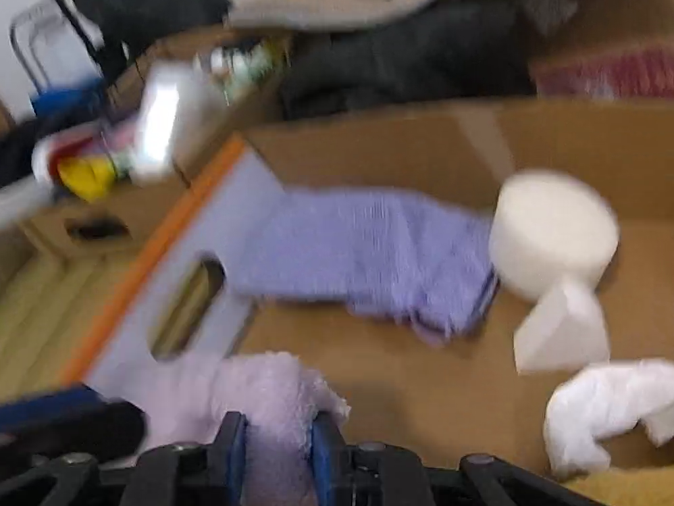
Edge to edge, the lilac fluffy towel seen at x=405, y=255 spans 6.4 cm.
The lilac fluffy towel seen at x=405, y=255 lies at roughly 22.3 cm from the camera.
